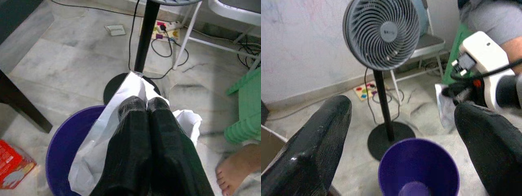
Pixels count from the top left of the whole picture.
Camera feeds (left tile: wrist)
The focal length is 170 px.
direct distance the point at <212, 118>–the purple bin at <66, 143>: 70 cm
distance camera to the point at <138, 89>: 11 cm
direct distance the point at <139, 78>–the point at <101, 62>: 85 cm
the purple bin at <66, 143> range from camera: 48 cm
